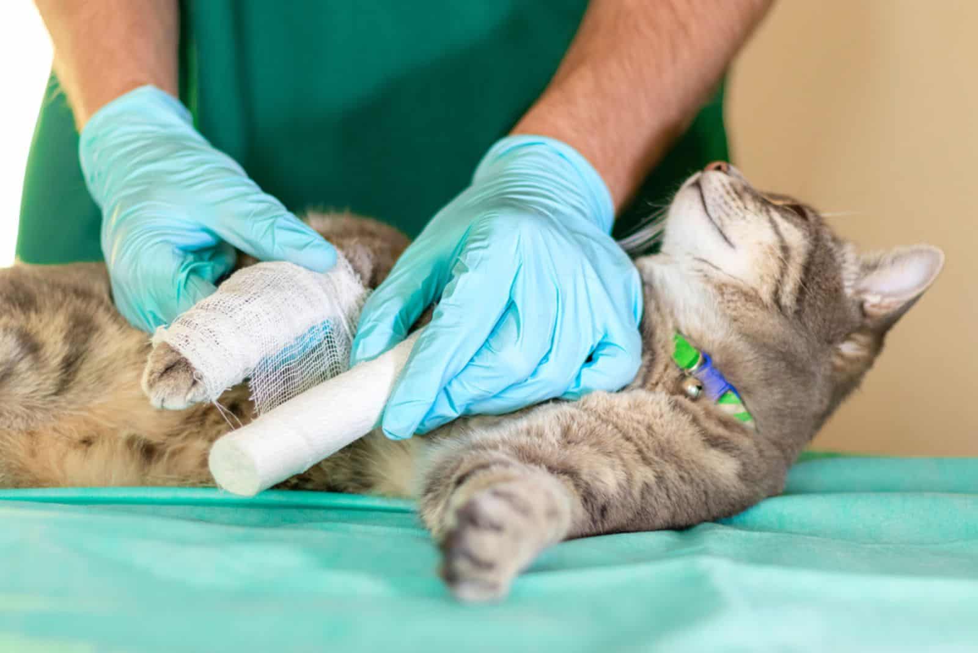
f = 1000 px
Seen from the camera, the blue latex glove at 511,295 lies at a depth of 39.2 centimeters.
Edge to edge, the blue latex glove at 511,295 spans 10.0 centimeters.
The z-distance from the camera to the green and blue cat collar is 43.3 centimeters.
